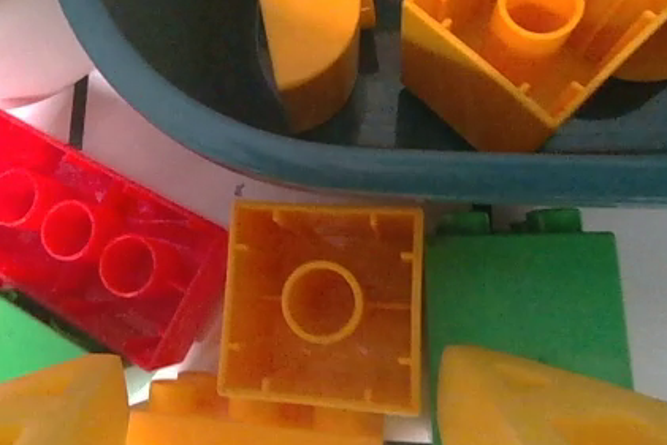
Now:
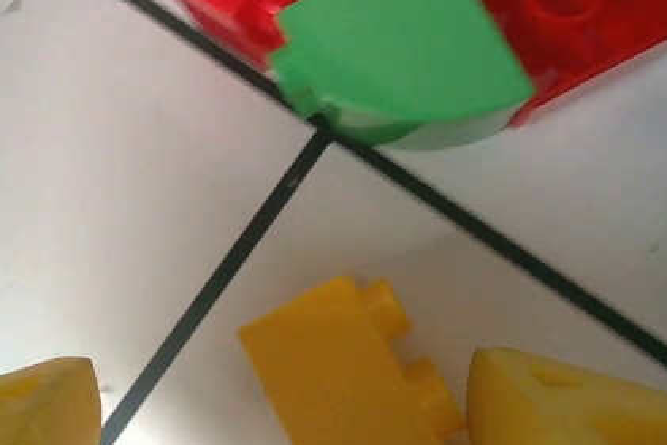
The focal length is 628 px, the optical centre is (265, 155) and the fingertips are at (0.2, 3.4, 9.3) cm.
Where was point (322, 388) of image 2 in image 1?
out of view
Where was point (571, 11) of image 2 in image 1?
[139, 281]
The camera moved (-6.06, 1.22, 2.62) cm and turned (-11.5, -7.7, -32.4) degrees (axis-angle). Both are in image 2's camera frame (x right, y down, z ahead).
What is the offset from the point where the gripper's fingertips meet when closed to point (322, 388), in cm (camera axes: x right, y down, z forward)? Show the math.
Match in image 1: out of view, so can't triangulate
Depth ≈ 10.8 cm
Right of the camera = (x − centre x) × depth ÷ focal length = (322 − 265) × 10.8 ÷ 628 = 1.0 cm
Down from the camera = (y − centre y) × depth ÷ focal length = (388 − 155) × 10.8 ÷ 628 = 4.0 cm
From the fingertips = (right, down, depth) − fingertips = (1.0, 4.0, 10.8) − (0.2, 3.4, 9.3) = (0.8, 0.6, 1.5) cm
Between the fingers? maybe
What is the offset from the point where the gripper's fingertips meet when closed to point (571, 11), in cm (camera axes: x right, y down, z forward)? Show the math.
Match in image 1: (139, 281)
Lens distortion: small
With the camera's turn undone = (139, 281) rotated by (11.5, 7.7, 32.4) degrees = (210, 97)
Parallax in x = 210 − 571 = -361 px
Pixels from centre = 210 − 265 = -55 px
Depth = (focal length × move right − pixels from centre × move ahead) ÷ parallax = (628 × (-6.06) − (-55) × 2.62) ÷ (-361) = (-3805.68 − (-144.1)) ÷ (-361) = -3661.58 ÷ (-361) = 10.1 cm
Right of the camera = (x − centre x) × depth ÷ focal length = (571 − 265) × 10.1 ÷ 628 = 4.9 cm
Down from the camera = (y − centre y) × depth ÷ focal length = (11 − 155) × 10.1 ÷ 628 = -2.3 cm
From the fingertips = (right, down, depth) − fingertips = (4.9, -2.3, 10.1) − (0.2, 3.4, 9.3) = (4.7, -5.7, 0.8) cm
Between the fingers? no
